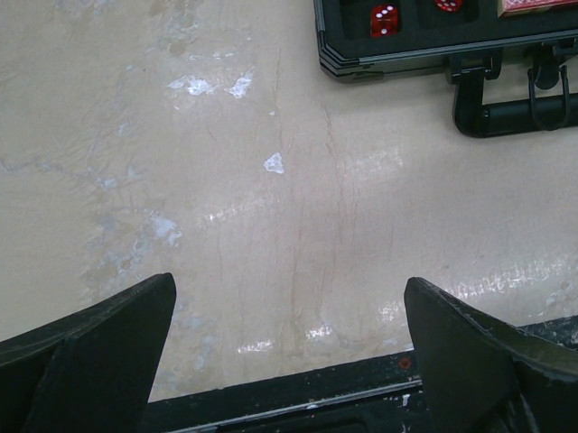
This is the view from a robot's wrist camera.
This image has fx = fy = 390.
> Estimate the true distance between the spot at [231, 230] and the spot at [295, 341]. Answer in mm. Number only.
110
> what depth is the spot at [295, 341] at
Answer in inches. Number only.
13.2
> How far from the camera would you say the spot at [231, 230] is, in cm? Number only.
33.4
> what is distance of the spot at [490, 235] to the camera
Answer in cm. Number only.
31.4
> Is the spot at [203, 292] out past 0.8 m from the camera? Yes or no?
no
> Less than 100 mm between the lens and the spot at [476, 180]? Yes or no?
no
